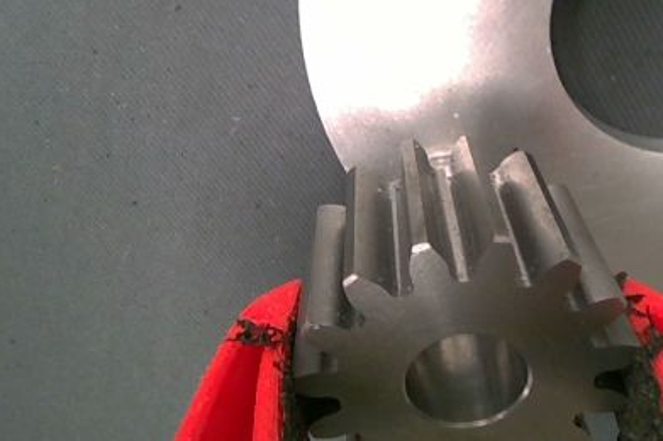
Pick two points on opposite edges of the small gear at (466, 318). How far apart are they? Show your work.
Actual size ≈ 4.0 cm
Opposite edges: (305, 291), (632, 346)
Apparent size = sqrt((632 - 305)^2 + (346 - 291)^2) = 332 px
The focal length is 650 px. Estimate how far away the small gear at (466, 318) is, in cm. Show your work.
Distance = focal length * actual size / apparent size = 650 * 4.0 / 332 = 7.8 cm
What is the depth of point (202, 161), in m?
0.134
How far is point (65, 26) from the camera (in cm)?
12.4
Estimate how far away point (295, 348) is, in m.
0.080
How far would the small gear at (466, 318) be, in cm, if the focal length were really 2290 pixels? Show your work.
Distance = focal length * actual size / apparent size = 2290 * 4.0 / 332 = 27.6 cm
